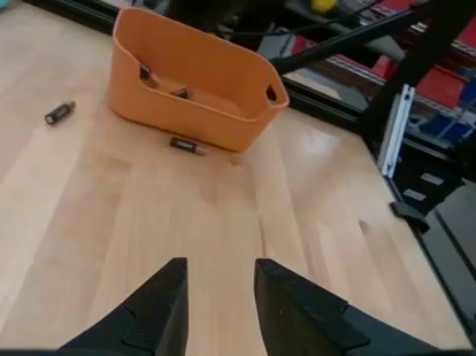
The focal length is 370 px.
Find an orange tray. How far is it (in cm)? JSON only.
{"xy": [193, 85], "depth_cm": 52.4}
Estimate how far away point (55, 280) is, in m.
0.259
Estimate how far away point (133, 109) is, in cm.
41.4
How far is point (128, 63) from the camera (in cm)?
37.7
